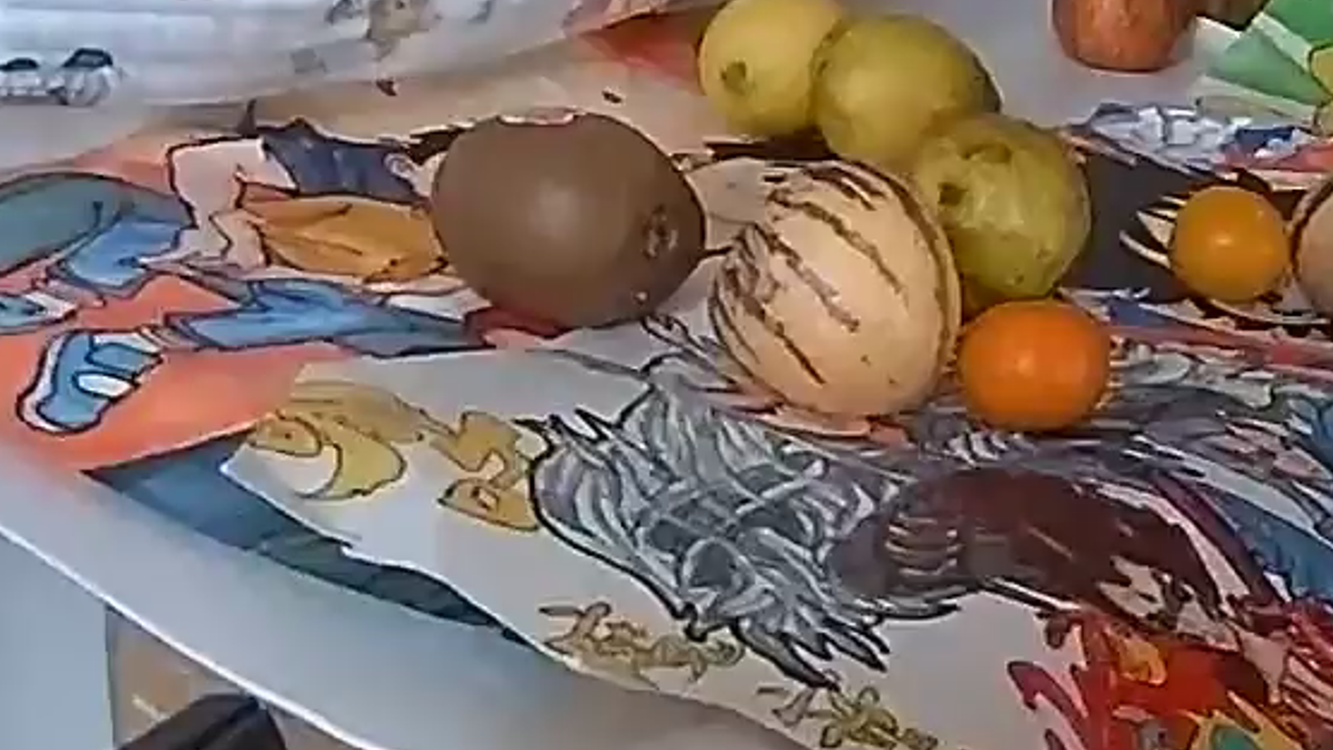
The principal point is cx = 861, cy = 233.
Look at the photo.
In the camera's frame, with x forward, y right, z down, what is the (x, y, z) position of the brown kiwi in cm? Answer: [38.7, -6.2, -1.3]
xyz of the reddish apple relative to the camera, in cm, axes x forward, y right, z down. Answer: [81.8, 12.6, -13.1]
Tell me the x, y and z of the striped cream melon as seen from the camera, in cm, with x forward, y right, z down. Answer: [35.9, -0.3, 0.1]
